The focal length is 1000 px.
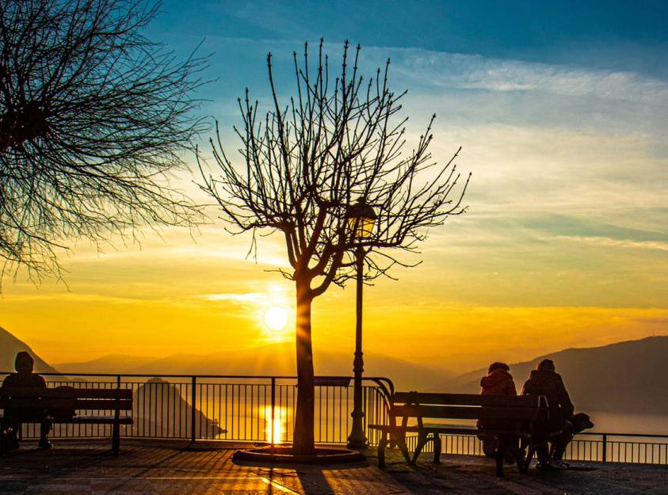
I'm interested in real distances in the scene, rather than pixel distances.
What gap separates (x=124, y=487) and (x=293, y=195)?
6.26 meters

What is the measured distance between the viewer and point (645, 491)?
12062mm

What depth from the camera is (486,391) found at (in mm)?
15935

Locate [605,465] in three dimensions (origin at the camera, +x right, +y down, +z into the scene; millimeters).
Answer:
(4412, 3548, 16255)

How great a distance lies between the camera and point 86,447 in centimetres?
1707

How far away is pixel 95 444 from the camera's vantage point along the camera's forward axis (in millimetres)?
17757

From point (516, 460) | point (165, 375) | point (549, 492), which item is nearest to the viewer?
point (549, 492)

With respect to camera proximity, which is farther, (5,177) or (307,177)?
(307,177)

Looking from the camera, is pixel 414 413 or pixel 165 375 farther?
pixel 165 375

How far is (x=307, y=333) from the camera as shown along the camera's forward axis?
53.5 feet

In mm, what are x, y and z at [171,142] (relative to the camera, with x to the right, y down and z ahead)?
(-2530, -1642, 15497)

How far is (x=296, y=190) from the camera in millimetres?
16478

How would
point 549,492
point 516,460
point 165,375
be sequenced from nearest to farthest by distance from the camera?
point 549,492 → point 516,460 → point 165,375

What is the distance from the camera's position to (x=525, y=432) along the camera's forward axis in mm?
14540

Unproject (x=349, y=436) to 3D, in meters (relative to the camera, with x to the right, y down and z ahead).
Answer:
(0.28, 3.56, 18.72)

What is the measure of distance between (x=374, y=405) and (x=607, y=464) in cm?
474

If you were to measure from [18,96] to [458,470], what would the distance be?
8.06m

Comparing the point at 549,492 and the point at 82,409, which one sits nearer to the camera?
the point at 549,492

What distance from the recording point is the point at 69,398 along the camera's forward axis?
15.7 meters

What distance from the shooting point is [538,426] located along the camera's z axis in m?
14.6

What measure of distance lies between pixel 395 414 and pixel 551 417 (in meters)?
2.35

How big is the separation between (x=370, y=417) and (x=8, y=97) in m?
9.59

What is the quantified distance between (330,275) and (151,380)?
13.7ft
